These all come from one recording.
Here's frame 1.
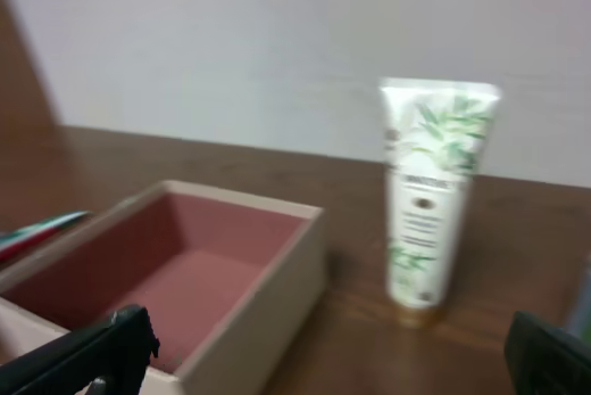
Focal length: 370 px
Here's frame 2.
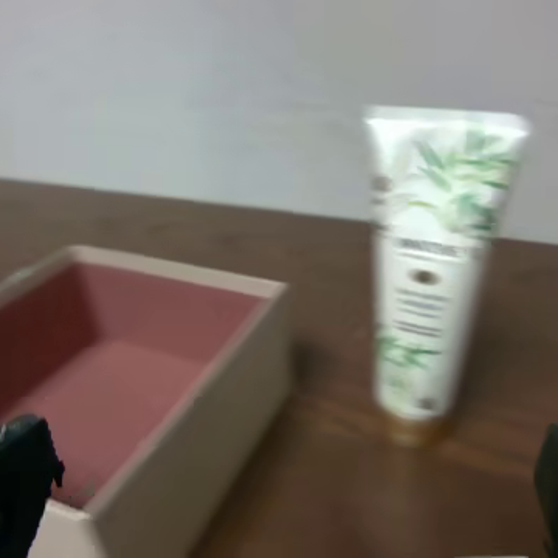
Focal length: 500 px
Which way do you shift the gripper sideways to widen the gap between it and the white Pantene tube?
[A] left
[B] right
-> A
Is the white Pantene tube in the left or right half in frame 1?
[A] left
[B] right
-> B
